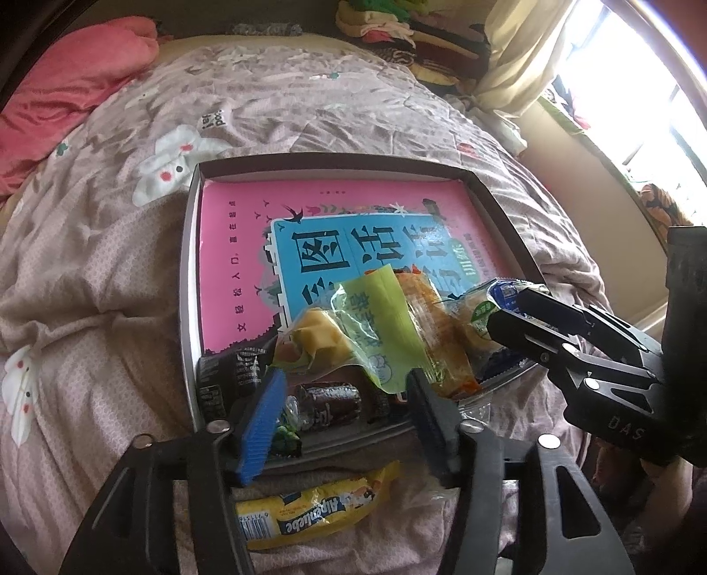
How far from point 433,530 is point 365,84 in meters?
0.77

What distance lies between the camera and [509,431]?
0.18m

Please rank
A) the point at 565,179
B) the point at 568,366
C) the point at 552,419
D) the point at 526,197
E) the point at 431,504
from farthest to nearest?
the point at 565,179 > the point at 526,197 > the point at 552,419 > the point at 431,504 > the point at 568,366

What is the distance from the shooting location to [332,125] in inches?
12.90

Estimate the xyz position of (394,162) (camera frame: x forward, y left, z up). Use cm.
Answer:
(25.3, -4.8, 14.5)

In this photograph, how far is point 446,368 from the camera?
15.8 centimetres

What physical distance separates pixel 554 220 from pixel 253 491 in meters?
0.51

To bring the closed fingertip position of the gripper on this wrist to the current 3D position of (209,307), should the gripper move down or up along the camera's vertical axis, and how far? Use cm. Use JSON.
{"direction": "up", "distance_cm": 3.2}

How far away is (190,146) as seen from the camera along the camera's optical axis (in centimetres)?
23.2

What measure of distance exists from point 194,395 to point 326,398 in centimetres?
6.9

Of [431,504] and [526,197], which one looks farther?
[526,197]

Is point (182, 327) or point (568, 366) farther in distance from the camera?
point (182, 327)

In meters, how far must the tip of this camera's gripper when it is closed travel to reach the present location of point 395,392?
0.03

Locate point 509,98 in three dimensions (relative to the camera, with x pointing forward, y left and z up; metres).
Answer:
(1.033, -0.933, 1.181)

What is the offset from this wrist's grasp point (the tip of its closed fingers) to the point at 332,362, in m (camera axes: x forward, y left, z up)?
(0.011, 0.008, 0.003)

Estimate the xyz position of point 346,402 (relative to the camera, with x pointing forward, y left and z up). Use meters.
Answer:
(0.134, 0.001, -0.051)

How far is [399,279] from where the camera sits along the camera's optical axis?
178 mm

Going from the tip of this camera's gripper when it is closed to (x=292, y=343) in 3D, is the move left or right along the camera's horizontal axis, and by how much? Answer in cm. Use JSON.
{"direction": "left", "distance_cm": 3.0}

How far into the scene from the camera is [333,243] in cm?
21.2

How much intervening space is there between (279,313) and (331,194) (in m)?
0.13

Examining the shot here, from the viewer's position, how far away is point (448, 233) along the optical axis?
0.25 m

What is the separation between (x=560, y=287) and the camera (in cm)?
29.5

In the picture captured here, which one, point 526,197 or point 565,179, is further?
point 565,179

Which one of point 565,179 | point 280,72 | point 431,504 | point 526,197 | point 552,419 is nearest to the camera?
point 431,504

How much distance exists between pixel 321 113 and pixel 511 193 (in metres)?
0.32

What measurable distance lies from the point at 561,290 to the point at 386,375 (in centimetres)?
31.6

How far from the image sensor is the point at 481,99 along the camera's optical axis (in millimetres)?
1122
